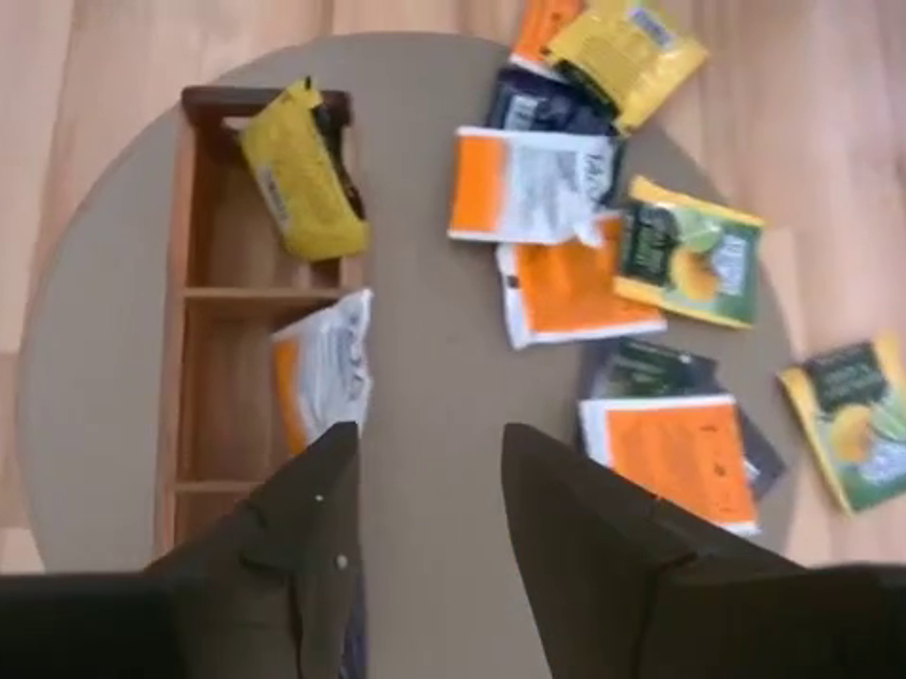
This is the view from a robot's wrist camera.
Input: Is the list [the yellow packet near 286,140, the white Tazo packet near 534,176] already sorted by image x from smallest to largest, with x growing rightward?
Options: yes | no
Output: yes
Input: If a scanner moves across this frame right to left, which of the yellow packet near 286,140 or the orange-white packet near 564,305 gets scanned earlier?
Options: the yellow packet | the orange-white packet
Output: the orange-white packet
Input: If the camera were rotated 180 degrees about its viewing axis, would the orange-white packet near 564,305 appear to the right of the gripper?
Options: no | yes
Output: no
